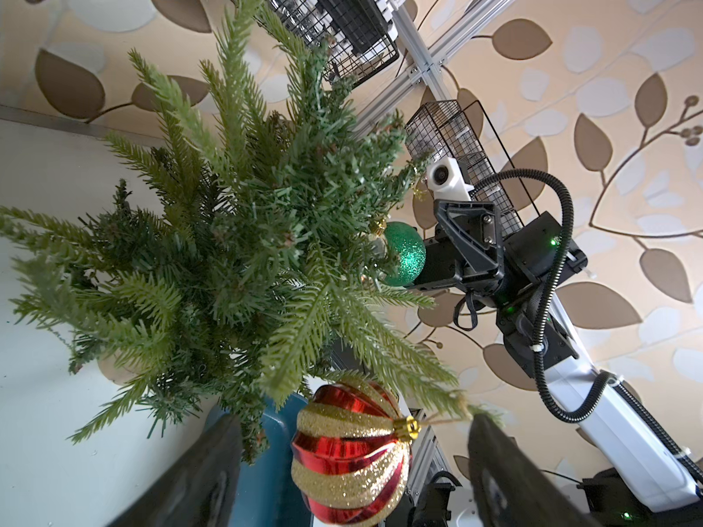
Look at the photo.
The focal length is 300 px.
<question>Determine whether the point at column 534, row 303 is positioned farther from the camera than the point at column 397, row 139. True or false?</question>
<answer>True</answer>
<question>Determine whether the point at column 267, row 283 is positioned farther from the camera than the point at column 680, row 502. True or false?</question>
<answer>False</answer>
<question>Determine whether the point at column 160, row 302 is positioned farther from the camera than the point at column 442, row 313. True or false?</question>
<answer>False</answer>
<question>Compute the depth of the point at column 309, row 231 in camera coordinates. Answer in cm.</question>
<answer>18.6 cm</answer>
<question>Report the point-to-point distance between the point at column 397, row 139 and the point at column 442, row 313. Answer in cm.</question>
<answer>67.8 cm</answer>
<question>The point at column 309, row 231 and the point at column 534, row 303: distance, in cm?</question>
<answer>24.8 cm</answer>
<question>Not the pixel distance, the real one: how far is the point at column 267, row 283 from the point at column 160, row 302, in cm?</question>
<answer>7.3 cm</answer>
